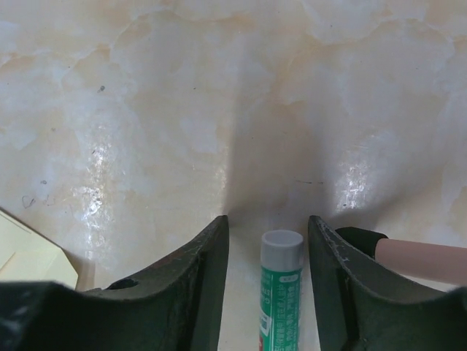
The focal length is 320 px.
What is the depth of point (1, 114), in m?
0.147
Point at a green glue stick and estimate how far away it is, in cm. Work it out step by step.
Pixel: (283, 241)
Endpoints: (261, 290), (300, 291)
Apparent span = sqrt((300 - 261)^2 + (291 - 290)^2) = 39 px
Physical span ≈ 1.7 cm
Distance from the camera = focal length * physical span / apparent span = 320 * 1.7 / 39 = 13.9 cm
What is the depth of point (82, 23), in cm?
13.9
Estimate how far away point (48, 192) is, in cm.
15.3
